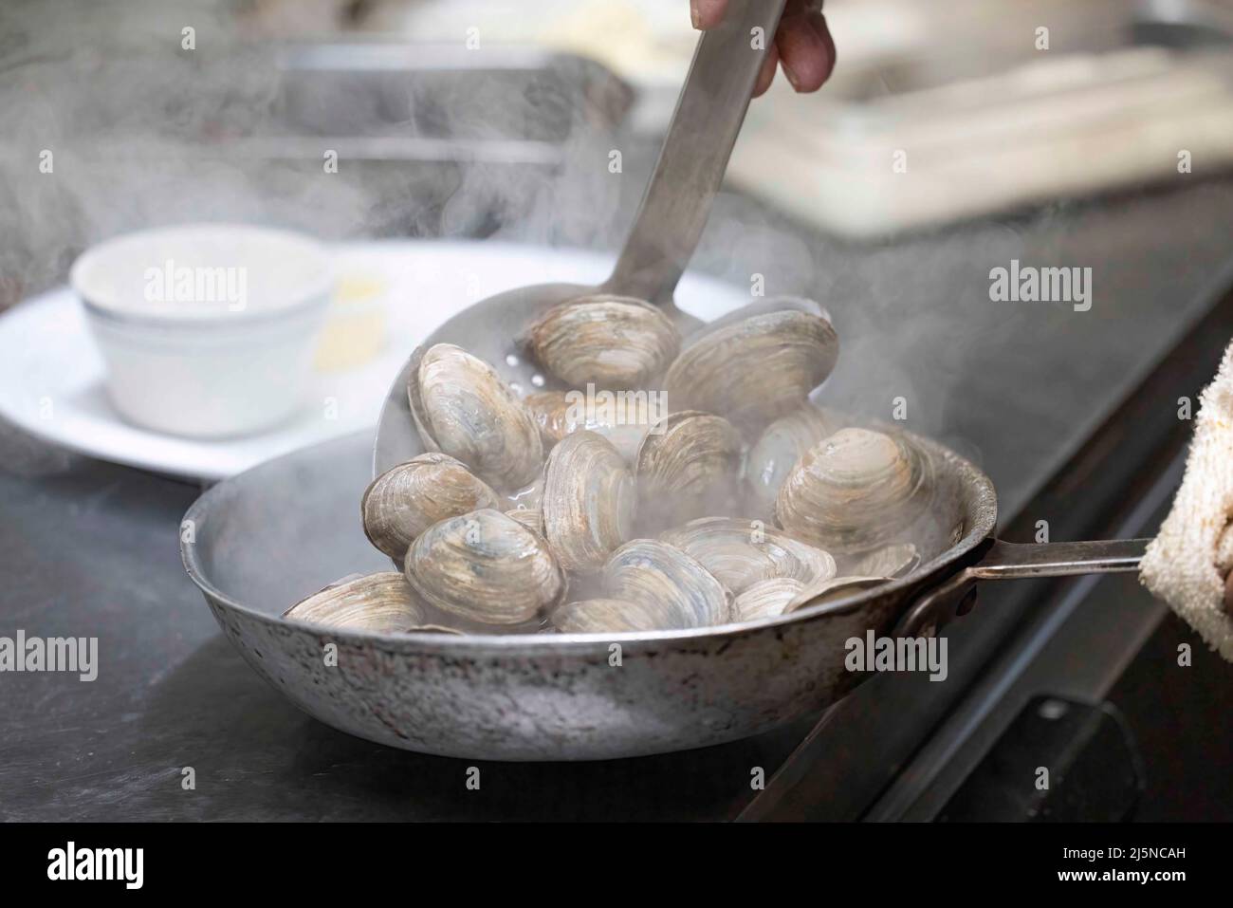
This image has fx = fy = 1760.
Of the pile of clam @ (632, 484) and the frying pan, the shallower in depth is the frying pan.
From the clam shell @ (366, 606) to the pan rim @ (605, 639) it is 10 centimetres.
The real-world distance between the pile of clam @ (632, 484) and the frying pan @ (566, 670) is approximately 13 centimetres.
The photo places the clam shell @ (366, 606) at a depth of 54 centimetres.
